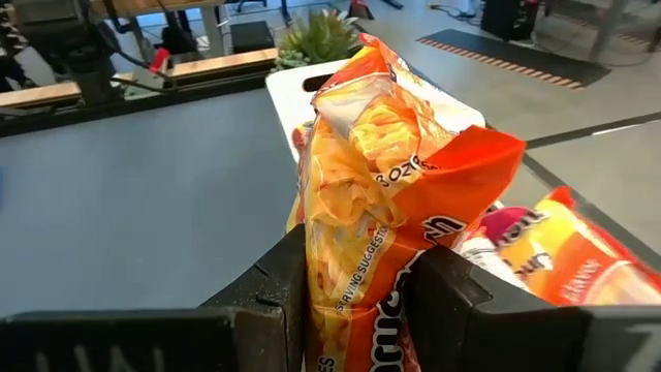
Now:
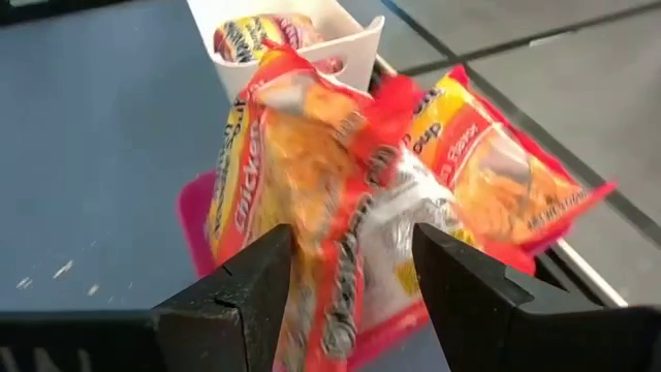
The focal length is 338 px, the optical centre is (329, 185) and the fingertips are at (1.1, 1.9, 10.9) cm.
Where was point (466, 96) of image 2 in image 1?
[575, 223]
